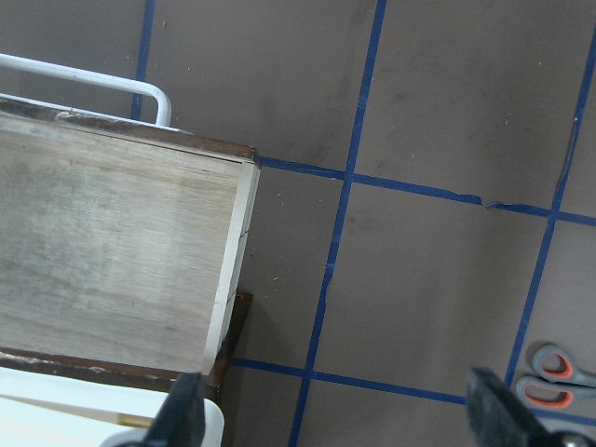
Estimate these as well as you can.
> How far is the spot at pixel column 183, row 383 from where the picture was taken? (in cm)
13.6
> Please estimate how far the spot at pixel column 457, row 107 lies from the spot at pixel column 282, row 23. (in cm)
21.1
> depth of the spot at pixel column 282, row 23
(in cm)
46.4
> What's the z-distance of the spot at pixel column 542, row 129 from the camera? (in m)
0.479
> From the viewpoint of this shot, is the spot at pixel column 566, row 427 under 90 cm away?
yes
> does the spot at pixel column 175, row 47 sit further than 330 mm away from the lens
yes
